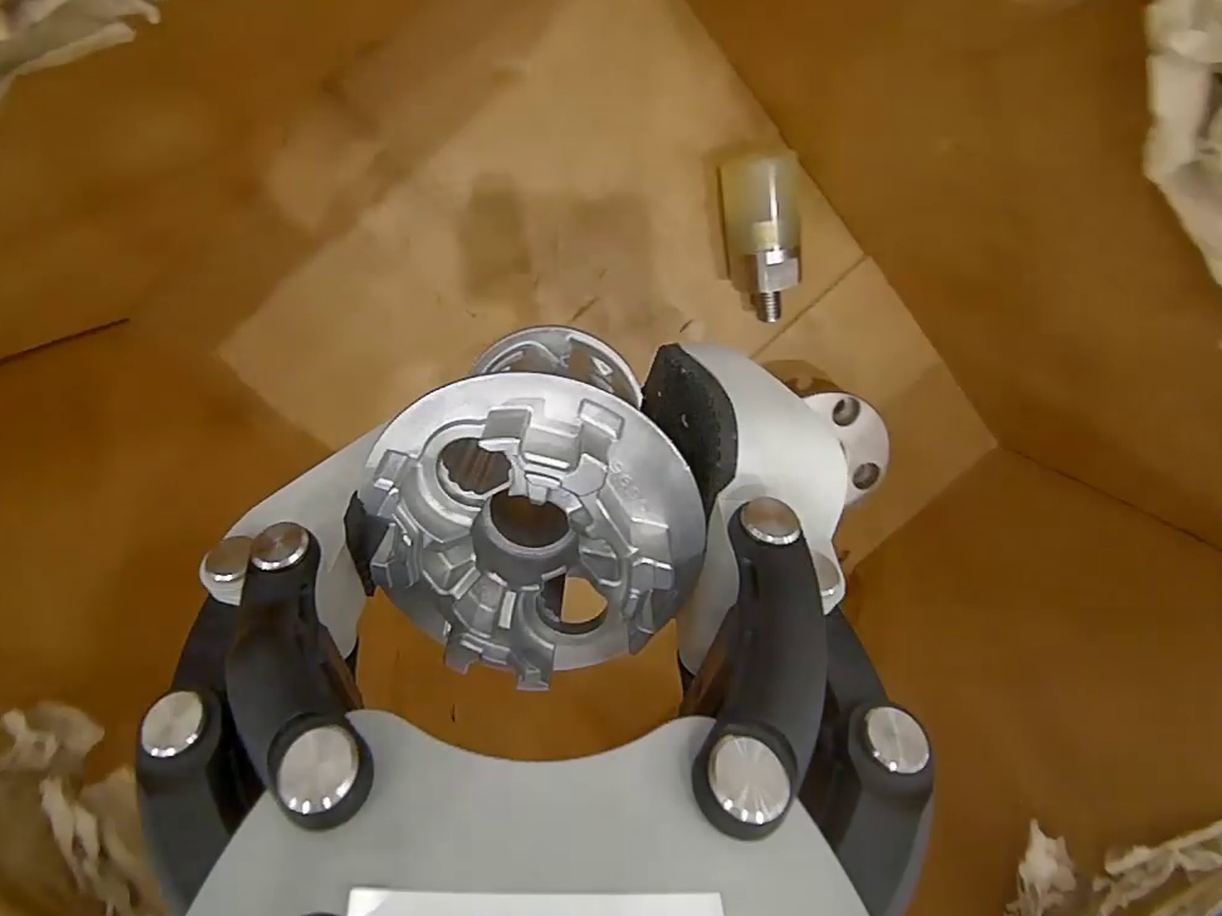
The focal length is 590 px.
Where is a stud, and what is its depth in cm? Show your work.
Location: (761, 232)
Opposite edges: (756, 153), (765, 323)
Size in the image = √((765 − 756)² + (323 − 153)²) = 170 px
Physical size ≈ 6.3 cm
Depth = focal length × physical size / size in the image = 590 × 6.3 / 170 = 21.9 cm
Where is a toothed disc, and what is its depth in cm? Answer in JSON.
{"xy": [527, 530], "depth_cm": 10.0}
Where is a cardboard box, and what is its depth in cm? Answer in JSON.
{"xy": [909, 51], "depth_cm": 13.3}
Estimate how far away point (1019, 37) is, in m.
0.106
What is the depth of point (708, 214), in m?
0.217
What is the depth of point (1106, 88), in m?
0.098
